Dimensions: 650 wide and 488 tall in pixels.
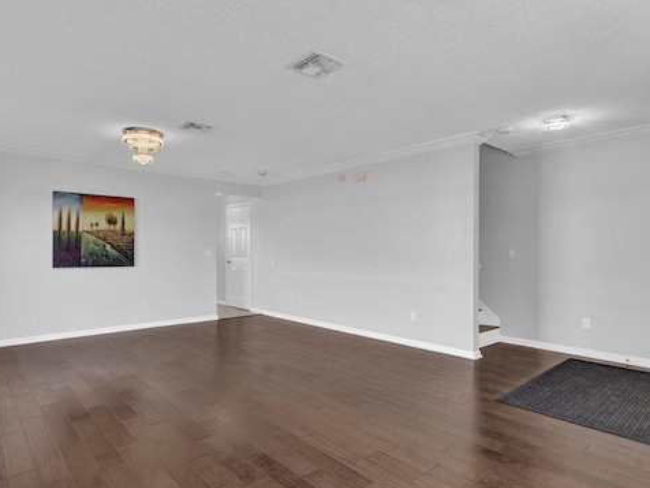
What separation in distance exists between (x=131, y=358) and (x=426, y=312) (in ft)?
11.9

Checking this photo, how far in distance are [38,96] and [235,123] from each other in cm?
171

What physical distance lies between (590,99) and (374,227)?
3.00 metres

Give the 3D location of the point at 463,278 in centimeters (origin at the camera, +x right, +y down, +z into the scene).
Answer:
(164, 41, 496)

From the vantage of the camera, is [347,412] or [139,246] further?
[139,246]

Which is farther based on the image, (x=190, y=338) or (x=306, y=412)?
(x=190, y=338)

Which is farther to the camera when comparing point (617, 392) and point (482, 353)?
point (482, 353)

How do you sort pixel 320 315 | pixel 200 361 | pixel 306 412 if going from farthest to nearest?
1. pixel 320 315
2. pixel 200 361
3. pixel 306 412

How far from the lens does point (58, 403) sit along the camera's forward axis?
3.35 metres

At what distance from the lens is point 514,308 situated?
227 inches

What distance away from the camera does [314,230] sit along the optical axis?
698cm

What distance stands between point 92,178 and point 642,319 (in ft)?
23.9

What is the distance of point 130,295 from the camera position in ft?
20.7

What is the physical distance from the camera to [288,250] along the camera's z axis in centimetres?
748

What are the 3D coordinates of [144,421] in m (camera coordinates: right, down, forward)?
(-1.35, 1.32, 3.03)

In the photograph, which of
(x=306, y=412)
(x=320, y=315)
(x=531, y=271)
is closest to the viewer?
(x=306, y=412)

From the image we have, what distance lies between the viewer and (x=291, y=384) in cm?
392

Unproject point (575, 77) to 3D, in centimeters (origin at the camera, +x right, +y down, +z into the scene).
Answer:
(189, -126, 320)

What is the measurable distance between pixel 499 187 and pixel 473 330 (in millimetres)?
2240

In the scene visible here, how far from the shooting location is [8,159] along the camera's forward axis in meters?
5.28

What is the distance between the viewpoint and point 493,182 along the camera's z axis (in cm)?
606

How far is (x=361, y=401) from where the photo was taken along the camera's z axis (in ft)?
11.5

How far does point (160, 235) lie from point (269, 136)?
3026 millimetres
